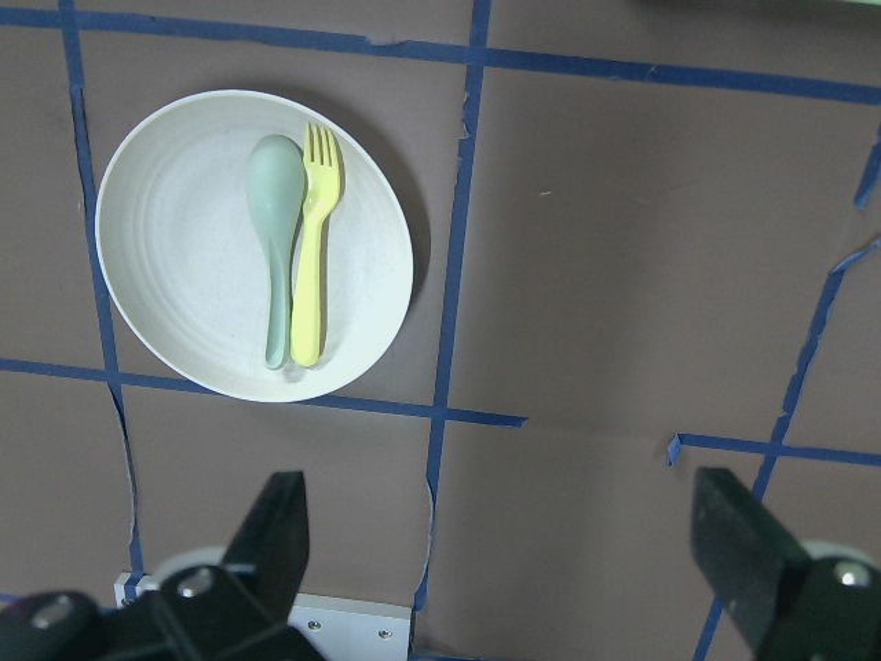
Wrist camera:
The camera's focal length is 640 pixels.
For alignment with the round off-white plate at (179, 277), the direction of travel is left.
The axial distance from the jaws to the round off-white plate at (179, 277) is 27.2 cm.
